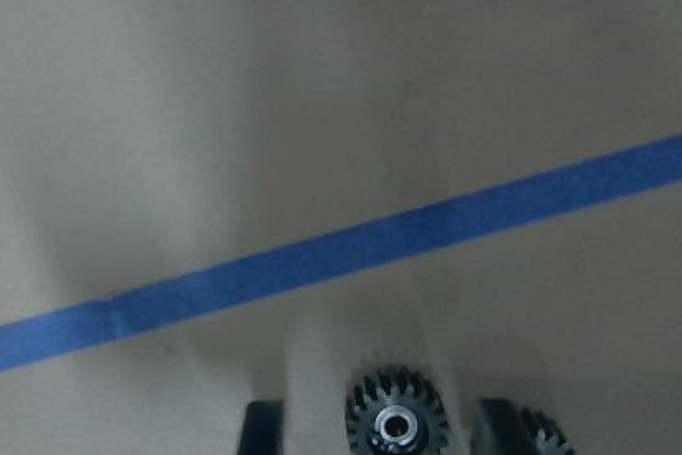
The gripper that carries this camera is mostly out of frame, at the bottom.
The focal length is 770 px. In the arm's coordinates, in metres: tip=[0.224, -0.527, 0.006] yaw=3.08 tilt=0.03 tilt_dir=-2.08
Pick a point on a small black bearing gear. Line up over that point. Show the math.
Small black bearing gear: pixel (398, 427)
Going straight down, the gripper lands at: (375, 429)
Gap right in the picture ≈ 0.005 m
Gap up in the picture ≈ -0.001 m
Picture right, in the arm's axes = (cos(yaw), sin(yaw)) = (cos(3.08), sin(3.08)) = (-0.998, 0.062)
Picture up, in the arm's axes = (-sin(yaw), cos(yaw)) = (-0.062, -0.998)
Move = gap right × picture right + gap up × picture up = 0.005 × (-0.998, 0.062) + (-0.001) × (-0.062, -0.998) = (-0.005, 0.001) m
New position = tip + move = (0.224, -0.527) + (-0.005, 0.001) = (0.219, -0.526) m
Length of the move = √((-0.005)² + 0.001²) = 0.005 m
Lined up to begin with (within 0.02 m)? 0.005 < 0.02, so yes
